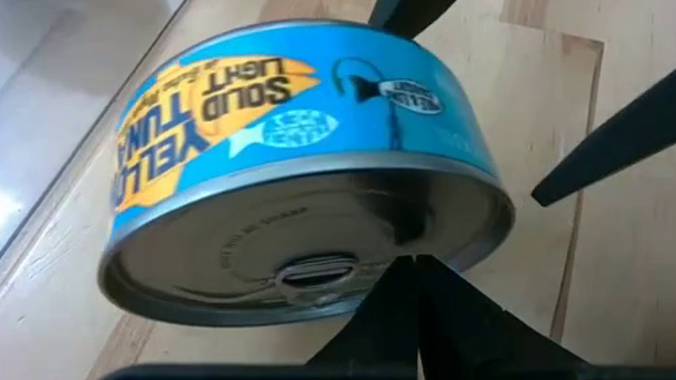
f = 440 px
<question>Camera-to-point x=369, y=255 range? (in mm) Roughly is fine. Just the number.</question>
<answer>98</answer>
<question>distance from camera to point x=133, y=235? (in mm) Roughly is fine. Just the number.</question>
<answer>69</answer>
<question>How far from the camera would you say point x=124, y=147 is? (in mm) Roughly is fine. Just the number.</question>
<answer>79</answer>
<question>Which one is closer to the lens, point x=524, y=14 or point x=256, y=127, in this image?</question>
<answer>point x=256, y=127</answer>
<question>Checking: how far is point x=32, y=28 from point x=369, y=255? (in mm) Roughly is fine. Just the number.</question>
<answer>197</answer>
<question>If you measured straight from point x=133, y=235 to point x=392, y=340 with a ruler, what would you get? (in mm) Roughly is fine. Just the number.</question>
<answer>42</answer>
